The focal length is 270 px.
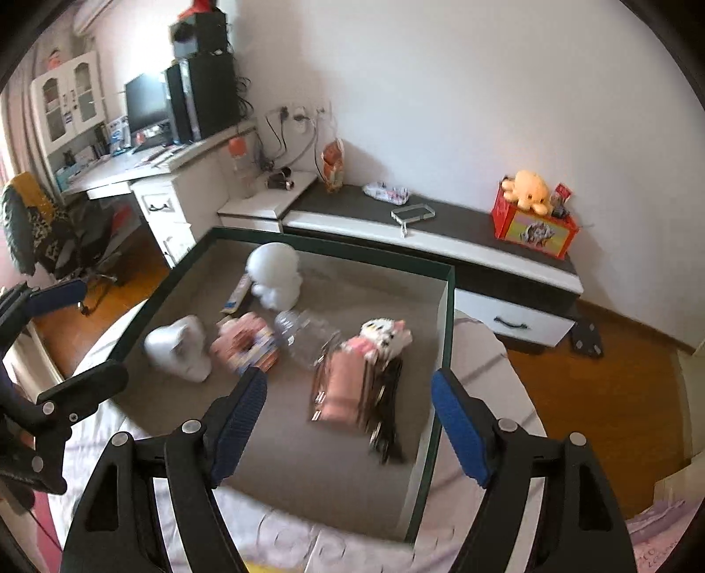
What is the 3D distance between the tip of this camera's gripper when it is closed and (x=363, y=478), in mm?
104

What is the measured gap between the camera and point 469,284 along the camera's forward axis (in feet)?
2.963

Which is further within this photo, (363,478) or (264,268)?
(264,268)

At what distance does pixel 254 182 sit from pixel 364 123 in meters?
0.510

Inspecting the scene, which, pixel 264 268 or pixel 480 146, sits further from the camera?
pixel 480 146

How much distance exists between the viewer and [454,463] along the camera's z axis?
0.176m

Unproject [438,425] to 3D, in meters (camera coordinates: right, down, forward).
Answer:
(0.059, 0.079, 0.157)

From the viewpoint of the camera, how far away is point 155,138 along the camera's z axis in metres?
1.028

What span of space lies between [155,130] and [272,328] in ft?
5.606

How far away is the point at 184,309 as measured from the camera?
26.5 centimetres

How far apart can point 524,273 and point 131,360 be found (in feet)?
3.320

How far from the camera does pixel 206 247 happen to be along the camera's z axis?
0.941 feet

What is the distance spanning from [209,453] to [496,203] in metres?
1.188

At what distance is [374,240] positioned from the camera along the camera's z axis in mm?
886

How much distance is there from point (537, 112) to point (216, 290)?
45.74 inches

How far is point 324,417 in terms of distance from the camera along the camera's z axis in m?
0.166

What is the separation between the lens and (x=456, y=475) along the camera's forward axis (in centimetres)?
16.9

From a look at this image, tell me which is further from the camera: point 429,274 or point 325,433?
point 429,274

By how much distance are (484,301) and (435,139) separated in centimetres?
65.3

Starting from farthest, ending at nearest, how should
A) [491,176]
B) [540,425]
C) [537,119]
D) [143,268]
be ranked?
[143,268]
[491,176]
[537,119]
[540,425]

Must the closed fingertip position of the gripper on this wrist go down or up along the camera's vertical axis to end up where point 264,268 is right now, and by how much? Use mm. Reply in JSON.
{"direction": "up", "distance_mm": 68}

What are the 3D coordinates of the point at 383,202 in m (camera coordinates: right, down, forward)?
(0.144, -0.400, 1.027)

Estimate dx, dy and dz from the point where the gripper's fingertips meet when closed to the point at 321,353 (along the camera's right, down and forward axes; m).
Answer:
(-0.022, 0.007, 0.097)

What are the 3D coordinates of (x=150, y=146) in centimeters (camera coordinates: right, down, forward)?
(-102.6, -81.0, 96.2)

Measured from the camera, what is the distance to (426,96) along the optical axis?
763 millimetres

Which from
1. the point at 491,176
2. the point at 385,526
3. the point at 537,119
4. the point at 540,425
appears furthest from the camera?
the point at 491,176

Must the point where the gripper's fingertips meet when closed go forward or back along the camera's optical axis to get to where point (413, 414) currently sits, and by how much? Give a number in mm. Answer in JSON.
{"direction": "forward", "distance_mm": 74}
